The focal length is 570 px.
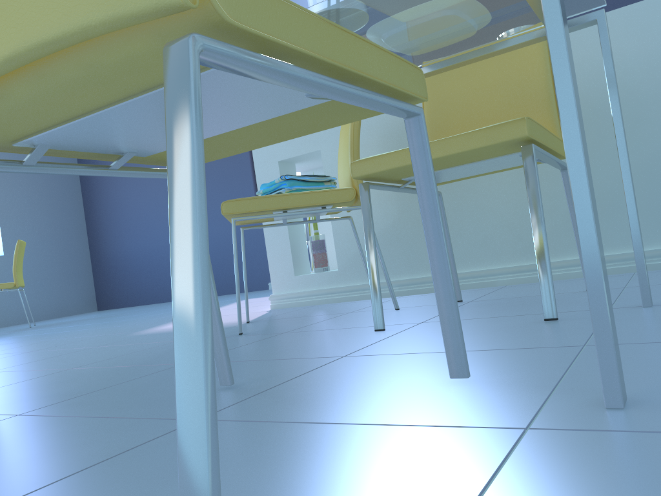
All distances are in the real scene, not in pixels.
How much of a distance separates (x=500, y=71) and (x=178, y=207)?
1.34 m

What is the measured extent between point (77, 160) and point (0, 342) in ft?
13.4

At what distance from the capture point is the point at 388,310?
5.48 feet

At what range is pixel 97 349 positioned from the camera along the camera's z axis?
1.80 metres

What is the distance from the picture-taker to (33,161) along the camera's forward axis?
1.99 ft

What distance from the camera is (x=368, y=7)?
96 centimetres

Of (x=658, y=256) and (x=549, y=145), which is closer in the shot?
(x=549, y=145)

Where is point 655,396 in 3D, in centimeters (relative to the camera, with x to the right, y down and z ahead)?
(30, 14, 52)

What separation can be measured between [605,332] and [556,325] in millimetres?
515

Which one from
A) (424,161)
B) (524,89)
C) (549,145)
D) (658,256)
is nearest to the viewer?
(424,161)

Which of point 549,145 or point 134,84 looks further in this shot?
point 549,145

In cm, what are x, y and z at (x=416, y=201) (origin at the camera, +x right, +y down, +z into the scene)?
(32, -17, 211)

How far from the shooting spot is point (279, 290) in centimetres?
246

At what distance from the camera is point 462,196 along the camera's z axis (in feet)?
6.63

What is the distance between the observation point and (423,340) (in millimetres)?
1045

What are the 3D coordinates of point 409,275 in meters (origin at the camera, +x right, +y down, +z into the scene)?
(0.30, 0.10, 2.14)

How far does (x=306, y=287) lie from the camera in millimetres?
2387

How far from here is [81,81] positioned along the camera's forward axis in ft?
1.44

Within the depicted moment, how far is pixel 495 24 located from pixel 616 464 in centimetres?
94

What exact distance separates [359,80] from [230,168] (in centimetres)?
500

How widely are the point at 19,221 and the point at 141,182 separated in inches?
50.7

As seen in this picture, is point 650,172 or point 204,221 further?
point 650,172

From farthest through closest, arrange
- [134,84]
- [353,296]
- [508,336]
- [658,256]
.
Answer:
[353,296]
[658,256]
[508,336]
[134,84]
